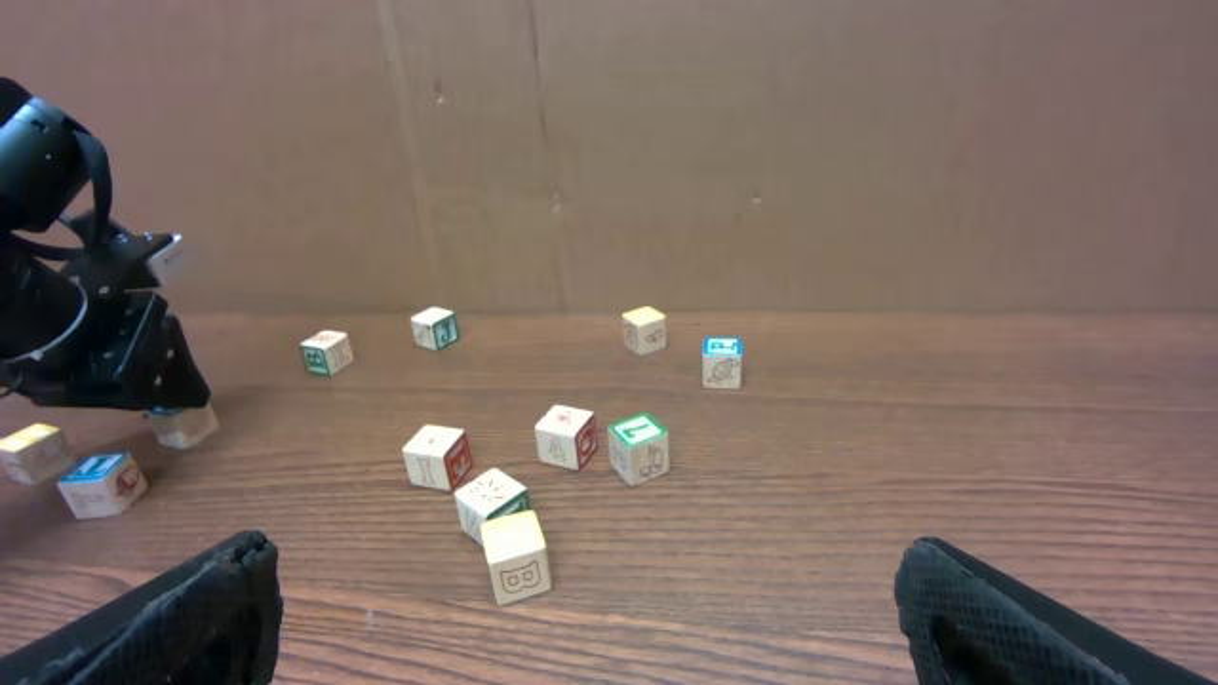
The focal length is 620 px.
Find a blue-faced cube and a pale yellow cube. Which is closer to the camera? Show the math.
Blue-faced cube: at (720, 349), depth ≈ 48.2 cm
Pale yellow cube: at (514, 539), depth ≈ 31.5 cm
Comparison: 31.5 < 48.2
Closer: pale yellow cube
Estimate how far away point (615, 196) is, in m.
0.59
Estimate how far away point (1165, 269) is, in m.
0.53
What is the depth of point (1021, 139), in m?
0.51
